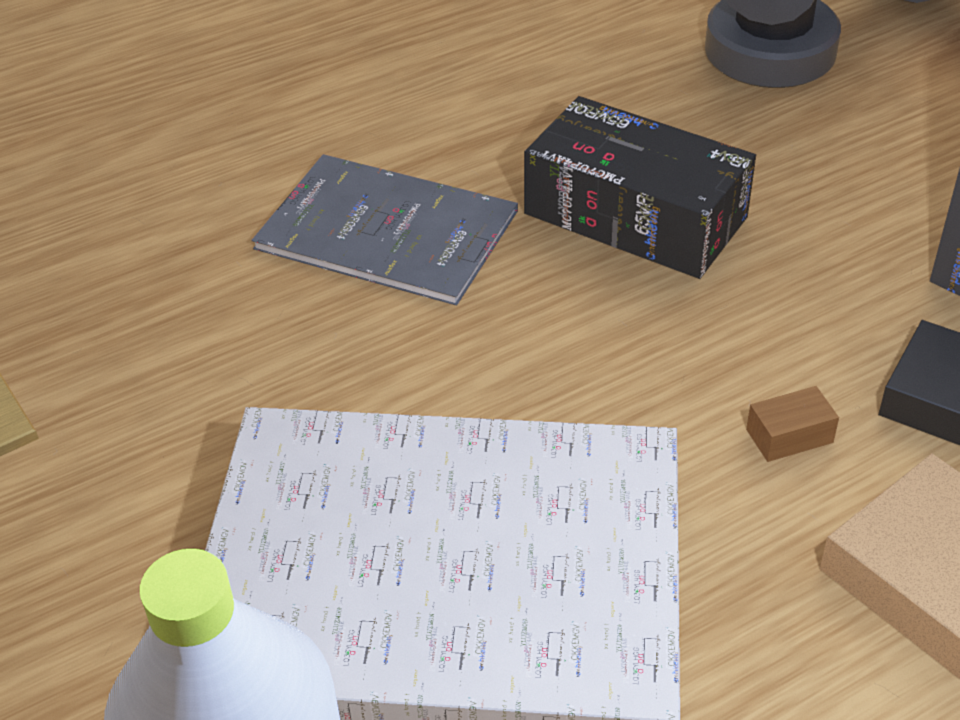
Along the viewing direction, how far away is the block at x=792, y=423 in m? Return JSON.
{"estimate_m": 0.916}
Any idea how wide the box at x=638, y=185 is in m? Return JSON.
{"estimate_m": 0.103}
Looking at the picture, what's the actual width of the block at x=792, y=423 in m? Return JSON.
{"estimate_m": 0.038}
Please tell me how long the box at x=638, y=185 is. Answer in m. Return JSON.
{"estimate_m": 0.175}
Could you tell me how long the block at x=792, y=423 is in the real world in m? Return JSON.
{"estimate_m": 0.057}
